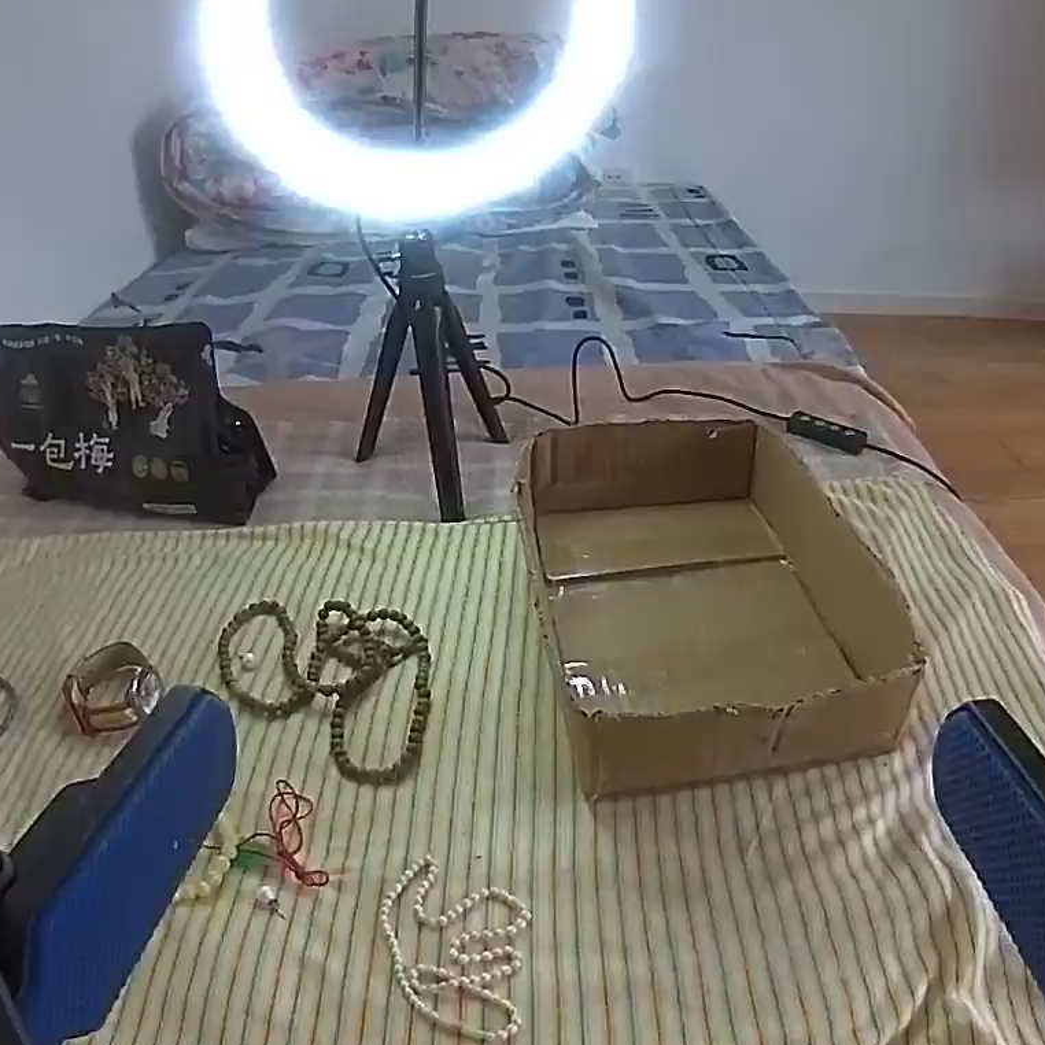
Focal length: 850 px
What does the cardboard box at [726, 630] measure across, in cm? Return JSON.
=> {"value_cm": 19.2}
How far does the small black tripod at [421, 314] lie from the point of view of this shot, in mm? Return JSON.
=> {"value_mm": 567}
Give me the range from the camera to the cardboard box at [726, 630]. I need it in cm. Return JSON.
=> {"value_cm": 46.8}
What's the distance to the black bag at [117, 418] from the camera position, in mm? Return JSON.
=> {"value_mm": 557}
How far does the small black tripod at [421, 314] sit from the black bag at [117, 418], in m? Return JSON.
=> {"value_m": 0.243}
